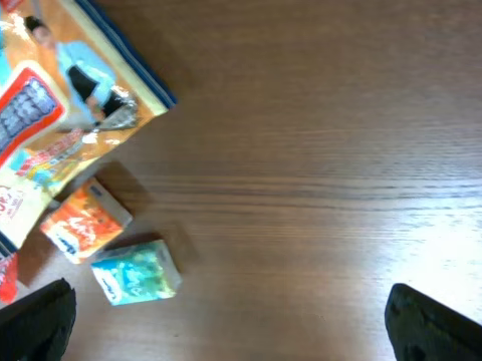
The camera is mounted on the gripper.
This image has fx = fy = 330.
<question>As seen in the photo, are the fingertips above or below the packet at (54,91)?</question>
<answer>below</answer>
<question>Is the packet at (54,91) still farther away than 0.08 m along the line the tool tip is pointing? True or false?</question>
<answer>true</answer>
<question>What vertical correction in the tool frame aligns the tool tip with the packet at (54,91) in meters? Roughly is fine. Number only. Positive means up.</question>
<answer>+0.03</answer>
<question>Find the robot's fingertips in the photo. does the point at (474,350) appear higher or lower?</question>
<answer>lower</answer>
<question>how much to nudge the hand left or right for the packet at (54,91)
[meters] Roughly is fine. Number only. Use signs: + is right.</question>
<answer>-0.13</answer>
